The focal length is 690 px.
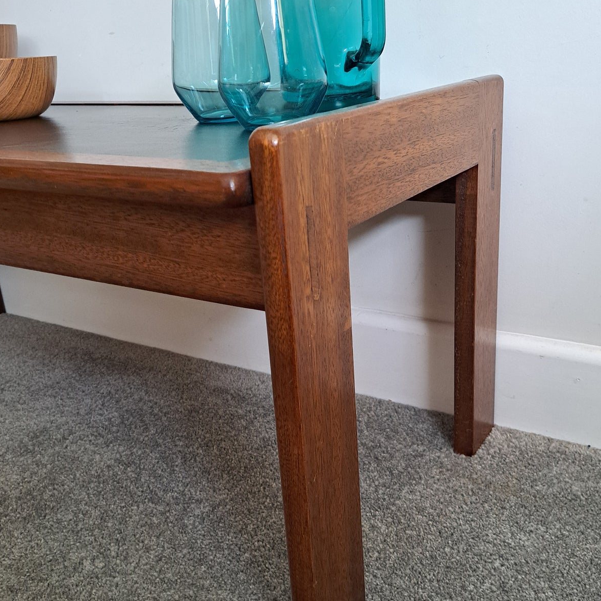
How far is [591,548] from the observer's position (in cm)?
74

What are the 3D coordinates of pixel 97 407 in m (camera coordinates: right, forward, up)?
(-0.33, 1.14, -0.17)

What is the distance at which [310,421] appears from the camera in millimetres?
556

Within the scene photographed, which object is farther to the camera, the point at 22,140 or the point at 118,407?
the point at 118,407

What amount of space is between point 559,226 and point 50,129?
65cm

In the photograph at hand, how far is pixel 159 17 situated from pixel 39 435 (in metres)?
0.70

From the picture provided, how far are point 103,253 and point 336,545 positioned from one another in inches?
13.1

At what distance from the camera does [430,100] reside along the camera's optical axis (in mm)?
666

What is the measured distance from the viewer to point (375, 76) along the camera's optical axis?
809 millimetres

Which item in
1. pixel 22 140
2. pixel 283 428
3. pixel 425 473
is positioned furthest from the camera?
pixel 425 473

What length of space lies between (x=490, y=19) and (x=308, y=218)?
520 millimetres

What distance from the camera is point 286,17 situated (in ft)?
2.09

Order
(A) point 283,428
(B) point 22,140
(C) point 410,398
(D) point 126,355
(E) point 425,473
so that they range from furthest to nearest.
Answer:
(D) point 126,355
(C) point 410,398
(E) point 425,473
(B) point 22,140
(A) point 283,428

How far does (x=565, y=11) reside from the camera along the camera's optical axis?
0.82 metres

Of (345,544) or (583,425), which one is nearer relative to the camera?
(345,544)

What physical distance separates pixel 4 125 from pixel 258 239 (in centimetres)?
57

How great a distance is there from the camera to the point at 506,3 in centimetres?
85

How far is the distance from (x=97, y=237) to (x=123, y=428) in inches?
20.5

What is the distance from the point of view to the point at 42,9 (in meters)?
1.30

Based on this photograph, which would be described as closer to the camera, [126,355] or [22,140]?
[22,140]

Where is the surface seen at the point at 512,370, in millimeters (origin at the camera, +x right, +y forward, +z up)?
(303, 983, -101)

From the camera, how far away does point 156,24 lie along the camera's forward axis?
116 cm

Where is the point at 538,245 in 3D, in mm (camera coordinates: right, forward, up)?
(321, 925, 73)
